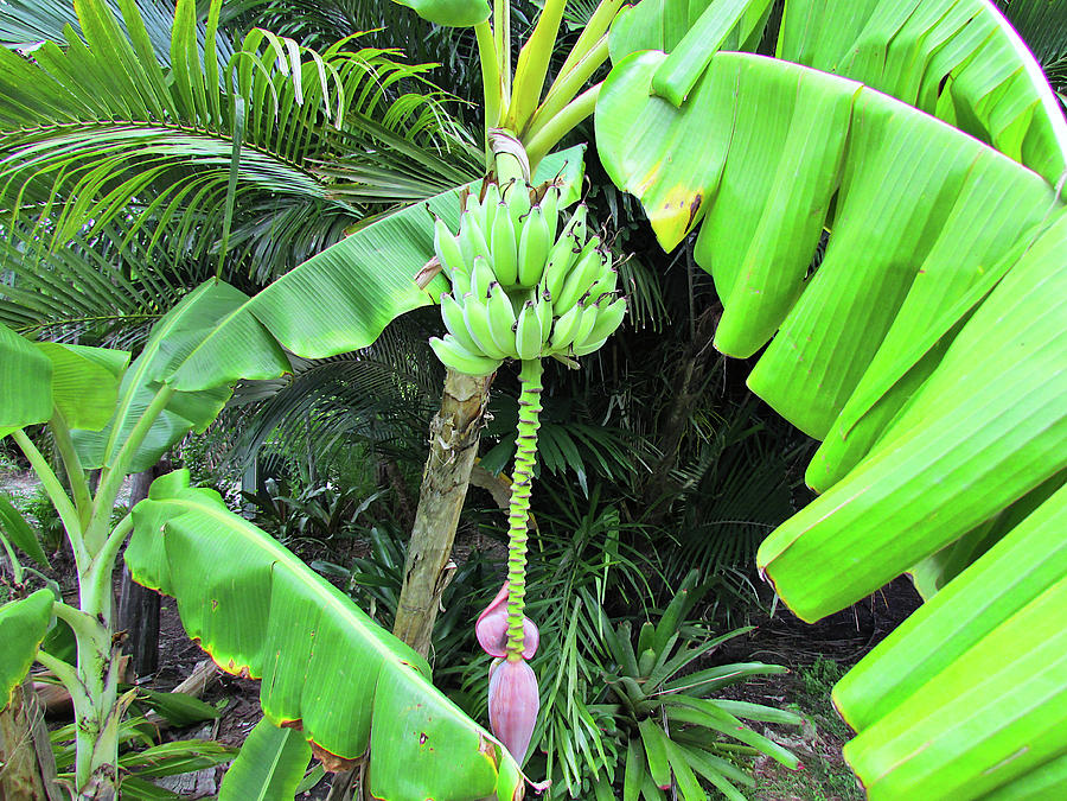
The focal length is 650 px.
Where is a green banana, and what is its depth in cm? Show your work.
Pixel: (504, 247)
Opposite edges: (500, 203), (508, 285)
Apparent span = sqrt((508 - 500)^2 + (285 - 203)^2) = 82 px
Real span: about 12.6 cm
Distance from the camera = focal length * real span / apparent span = 650 * 12.6 / 82 = 99.9 cm
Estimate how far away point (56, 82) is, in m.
1.31
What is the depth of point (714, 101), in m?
1.03
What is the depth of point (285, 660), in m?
1.23
